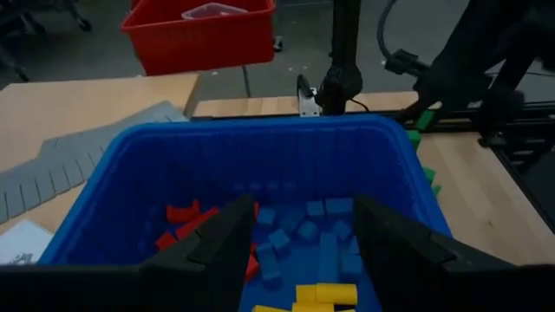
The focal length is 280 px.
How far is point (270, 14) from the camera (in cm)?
101.5
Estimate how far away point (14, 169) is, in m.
0.732
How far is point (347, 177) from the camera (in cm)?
49.1
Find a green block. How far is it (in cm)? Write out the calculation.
Pixel: (427, 117)
Edge pixels: (418, 129), (430, 111)
Size in pixels = √((430 − 418)² + (129 − 111)²) = 22 px
True size ≈ 3.6 cm
Depth = focal length × true size / size in pixels = 280 × 3.6 / 22 = 45.8 cm
